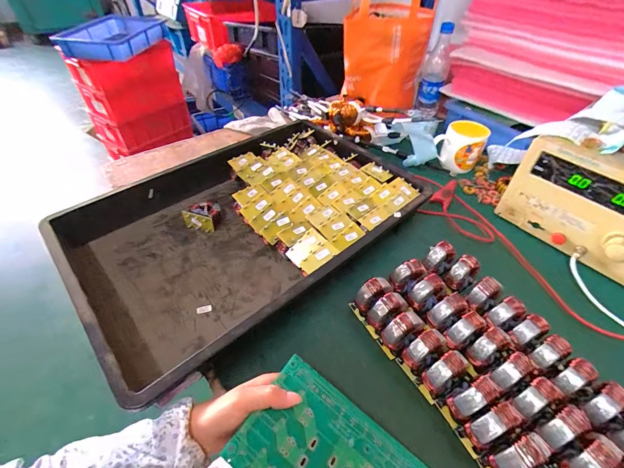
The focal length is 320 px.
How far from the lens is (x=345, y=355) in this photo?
0.417 m

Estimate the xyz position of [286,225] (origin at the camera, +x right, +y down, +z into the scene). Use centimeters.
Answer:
(-4.1, -1.4, 50.8)

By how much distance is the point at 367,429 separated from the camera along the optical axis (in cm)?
33.1

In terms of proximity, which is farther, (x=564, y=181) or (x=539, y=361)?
(x=564, y=181)

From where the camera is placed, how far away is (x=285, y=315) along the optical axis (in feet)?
1.447

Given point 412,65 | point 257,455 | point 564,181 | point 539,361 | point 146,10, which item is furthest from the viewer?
point 146,10

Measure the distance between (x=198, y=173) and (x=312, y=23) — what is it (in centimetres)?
58.5

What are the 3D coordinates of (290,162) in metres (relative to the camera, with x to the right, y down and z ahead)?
(-0.043, -0.144, 0.633)

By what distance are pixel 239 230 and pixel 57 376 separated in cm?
121.9

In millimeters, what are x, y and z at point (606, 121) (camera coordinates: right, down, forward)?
(478, -182, 512)

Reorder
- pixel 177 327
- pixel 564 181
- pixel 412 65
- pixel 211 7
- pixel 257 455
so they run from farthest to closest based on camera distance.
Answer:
pixel 211 7
pixel 412 65
pixel 564 181
pixel 177 327
pixel 257 455

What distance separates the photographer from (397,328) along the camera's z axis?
0.396 m

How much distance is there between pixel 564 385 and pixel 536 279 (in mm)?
219

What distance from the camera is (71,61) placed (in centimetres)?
122.5

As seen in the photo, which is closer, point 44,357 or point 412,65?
point 412,65

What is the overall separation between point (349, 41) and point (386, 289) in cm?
66.2

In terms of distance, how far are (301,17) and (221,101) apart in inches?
28.47

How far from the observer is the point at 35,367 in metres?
1.239

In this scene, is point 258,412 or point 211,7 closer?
point 258,412

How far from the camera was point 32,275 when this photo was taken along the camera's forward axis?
1521mm

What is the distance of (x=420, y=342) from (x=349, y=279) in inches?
5.95

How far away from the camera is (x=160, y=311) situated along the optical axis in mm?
456

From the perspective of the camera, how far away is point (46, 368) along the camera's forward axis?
4.084ft
